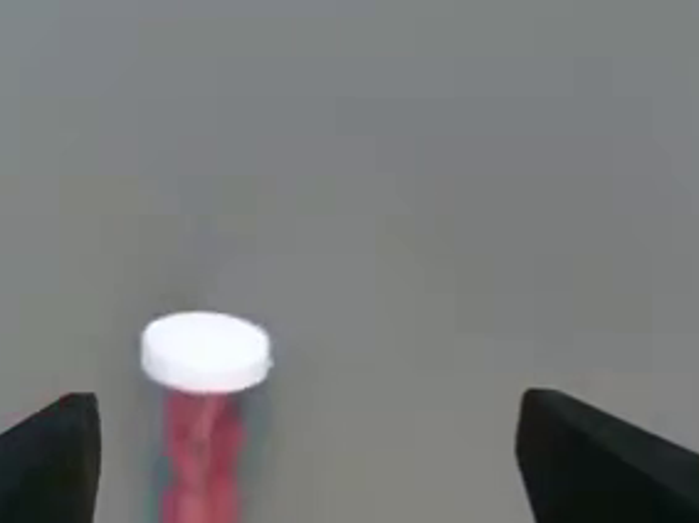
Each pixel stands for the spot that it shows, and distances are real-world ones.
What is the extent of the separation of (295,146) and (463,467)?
0.07 metres

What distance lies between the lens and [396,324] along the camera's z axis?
0.16 meters

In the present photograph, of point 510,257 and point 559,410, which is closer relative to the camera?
point 559,410

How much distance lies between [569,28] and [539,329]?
0.06 metres

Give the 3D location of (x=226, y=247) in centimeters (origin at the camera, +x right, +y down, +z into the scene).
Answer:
(-2.6, -0.3, 16.6)

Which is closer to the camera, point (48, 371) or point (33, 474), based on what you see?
point (33, 474)

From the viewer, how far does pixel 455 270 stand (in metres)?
0.16

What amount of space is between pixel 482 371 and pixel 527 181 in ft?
0.12

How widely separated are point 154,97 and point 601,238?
92mm

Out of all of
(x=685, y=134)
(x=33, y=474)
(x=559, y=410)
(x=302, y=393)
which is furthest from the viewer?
(x=302, y=393)

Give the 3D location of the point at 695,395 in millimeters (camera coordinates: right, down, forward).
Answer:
(64, 26, 158)

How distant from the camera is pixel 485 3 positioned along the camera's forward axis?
14.8cm

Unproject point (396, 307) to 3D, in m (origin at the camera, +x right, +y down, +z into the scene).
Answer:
(0.009, 0.009, 0.163)

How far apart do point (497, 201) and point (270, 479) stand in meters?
0.08

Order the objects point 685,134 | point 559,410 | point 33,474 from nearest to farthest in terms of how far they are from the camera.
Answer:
point 33,474, point 559,410, point 685,134

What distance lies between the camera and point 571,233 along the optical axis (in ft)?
0.51

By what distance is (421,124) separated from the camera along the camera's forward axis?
0.15 meters

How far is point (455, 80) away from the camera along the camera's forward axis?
15.2cm

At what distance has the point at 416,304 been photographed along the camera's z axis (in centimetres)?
16.2

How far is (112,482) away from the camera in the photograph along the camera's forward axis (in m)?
0.18

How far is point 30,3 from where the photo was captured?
0.535ft

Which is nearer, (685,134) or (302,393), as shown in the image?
(685,134)
